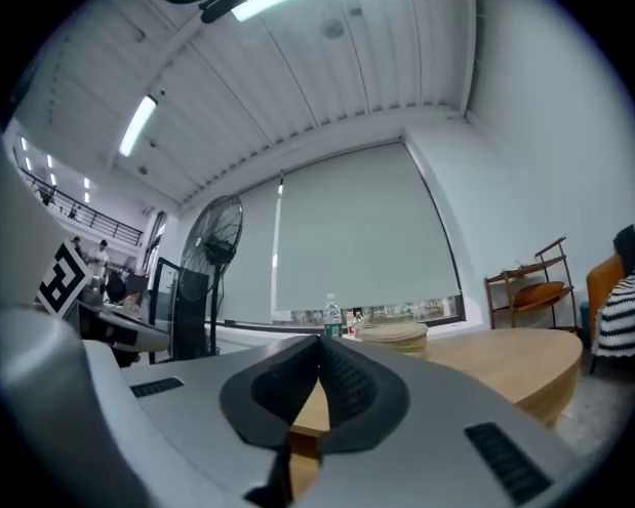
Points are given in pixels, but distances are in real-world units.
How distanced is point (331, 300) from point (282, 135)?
255.1cm

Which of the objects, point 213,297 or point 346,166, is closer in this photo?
point 213,297

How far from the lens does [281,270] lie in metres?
1.760

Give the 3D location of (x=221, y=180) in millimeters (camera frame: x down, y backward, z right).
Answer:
(-1387, -2498, -1798)

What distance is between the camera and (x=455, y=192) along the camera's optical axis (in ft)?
3.710

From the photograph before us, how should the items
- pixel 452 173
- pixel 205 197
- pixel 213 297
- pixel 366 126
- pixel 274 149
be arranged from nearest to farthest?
pixel 213 297 → pixel 452 173 → pixel 366 126 → pixel 274 149 → pixel 205 197

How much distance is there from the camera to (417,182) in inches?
60.13

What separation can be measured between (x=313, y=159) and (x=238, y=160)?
4.472ft

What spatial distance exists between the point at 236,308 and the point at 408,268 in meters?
2.056

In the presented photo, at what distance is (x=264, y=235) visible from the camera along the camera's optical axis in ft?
6.692

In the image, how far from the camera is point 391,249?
141.6cm

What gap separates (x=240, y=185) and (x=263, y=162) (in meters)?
0.657

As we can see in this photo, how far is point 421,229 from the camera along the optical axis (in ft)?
4.489

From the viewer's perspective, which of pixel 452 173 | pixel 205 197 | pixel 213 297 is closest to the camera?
pixel 213 297

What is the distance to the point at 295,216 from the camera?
194.1 cm

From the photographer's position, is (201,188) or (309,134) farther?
(201,188)

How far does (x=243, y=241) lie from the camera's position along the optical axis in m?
2.167

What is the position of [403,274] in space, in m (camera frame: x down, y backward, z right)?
(0.185, -1.308, 0.783)

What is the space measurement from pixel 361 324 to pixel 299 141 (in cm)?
244.8

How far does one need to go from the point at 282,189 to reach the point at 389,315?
6.981 ft

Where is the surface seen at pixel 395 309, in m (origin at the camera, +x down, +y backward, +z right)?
(0.497, -1.274, 0.701)

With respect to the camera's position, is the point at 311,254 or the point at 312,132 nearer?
the point at 311,254

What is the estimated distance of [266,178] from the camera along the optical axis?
2450 mm
